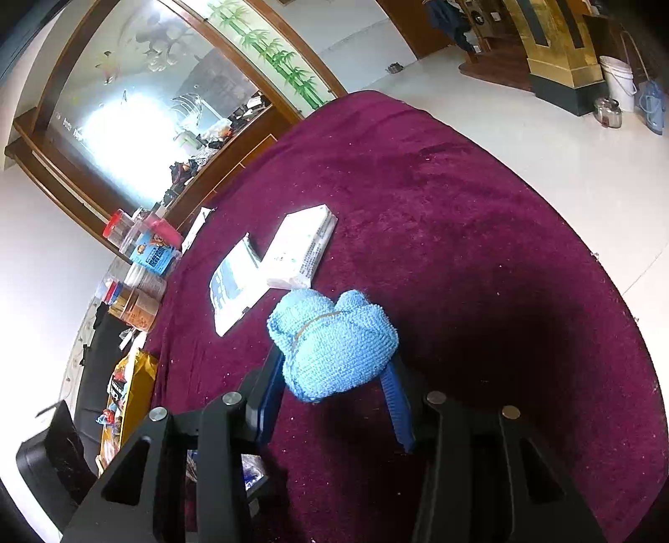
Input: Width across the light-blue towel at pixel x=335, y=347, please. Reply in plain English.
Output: Measured across, the light-blue towel at pixel x=335, y=347 comes to 4.5 centimetres.
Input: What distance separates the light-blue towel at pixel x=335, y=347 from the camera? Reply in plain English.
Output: Measured from the camera, the light-blue towel at pixel x=335, y=347 is 9.6 centimetres away.
